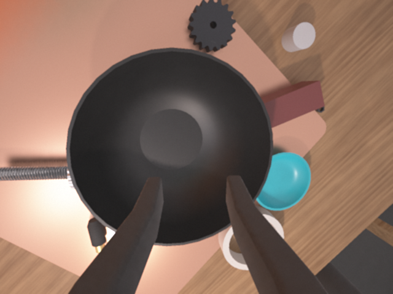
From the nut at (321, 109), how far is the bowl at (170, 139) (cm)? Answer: 21.6 cm
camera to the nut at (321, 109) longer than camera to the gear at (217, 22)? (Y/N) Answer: Y
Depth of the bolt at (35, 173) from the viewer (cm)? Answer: 25.2 cm
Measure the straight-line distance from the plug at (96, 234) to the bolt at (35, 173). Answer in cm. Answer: 10.4 cm
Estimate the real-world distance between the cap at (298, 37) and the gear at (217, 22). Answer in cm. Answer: 9.7 cm
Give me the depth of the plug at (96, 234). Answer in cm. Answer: 29.0 cm
